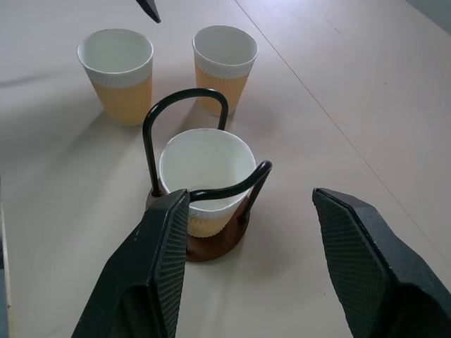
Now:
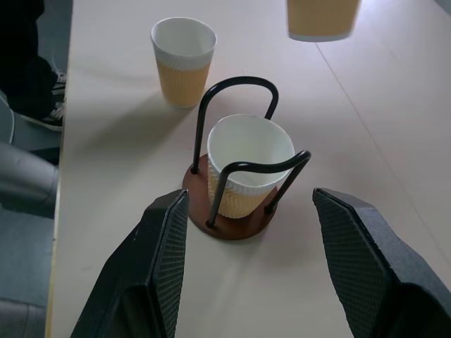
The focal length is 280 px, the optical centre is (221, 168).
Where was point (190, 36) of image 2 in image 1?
[125, 48]
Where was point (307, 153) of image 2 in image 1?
[268, 163]
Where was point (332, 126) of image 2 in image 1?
[292, 116]
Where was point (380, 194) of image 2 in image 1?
[350, 178]
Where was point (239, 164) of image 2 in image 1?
[197, 193]
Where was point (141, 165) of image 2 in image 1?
[97, 199]
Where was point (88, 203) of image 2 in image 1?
[43, 254]
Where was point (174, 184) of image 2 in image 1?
[137, 212]
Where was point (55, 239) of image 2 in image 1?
[9, 306]
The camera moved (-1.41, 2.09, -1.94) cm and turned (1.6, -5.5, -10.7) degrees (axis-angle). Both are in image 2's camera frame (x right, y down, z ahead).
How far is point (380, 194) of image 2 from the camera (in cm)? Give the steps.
Match in image 1: (350, 178)
Lens distortion: small
With the camera's turn undone = (350, 178) rotated by (-1.6, 5.5, 10.7) degrees = (379, 214)
Parallax in y = 214 - 194 = 20 px
Pixels from centre = 214 - 168 = 46 px
Depth = (focal length × move down - pixels from centre × move ahead) / parallax = (280 × 2.09 - 46 × (-1.94)) / 20 = (585.2 - (-89.24)) / 20 = 674.44 / 20 = 33.7 cm
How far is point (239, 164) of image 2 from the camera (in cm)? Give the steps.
Match in image 1: (197, 193)
Lens distortion: small
With the camera's turn undone = (197, 193) rotated by (-1.6, 5.5, 10.7) degrees = (219, 198)
Parallax in y = 198 - 164 = 34 px
Pixels from centre = 198 - 168 = 30 px
Depth = (focal length × move down - pixels from centre × move ahead) / parallax = (280 × 2.09 - 30 × (-1.94)) / 34 = (585.2 - (-58.2)) / 34 = 643.4 / 34 = 18.9 cm
